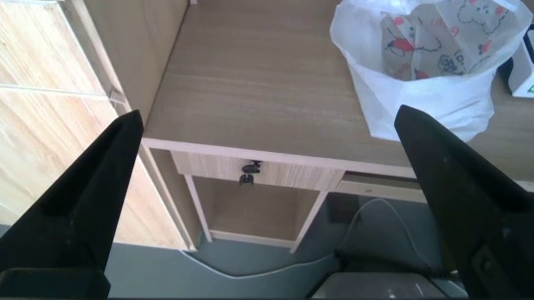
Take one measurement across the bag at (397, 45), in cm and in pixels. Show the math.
True size: about 25.5 cm
Endpoints: (332, 18), (490, 84)
Apparent size = sqrt((490 - 332)^2 + (84 - 18)^2) = 171 px
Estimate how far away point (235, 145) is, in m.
0.485
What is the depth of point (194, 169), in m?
0.592
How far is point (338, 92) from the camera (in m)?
0.540
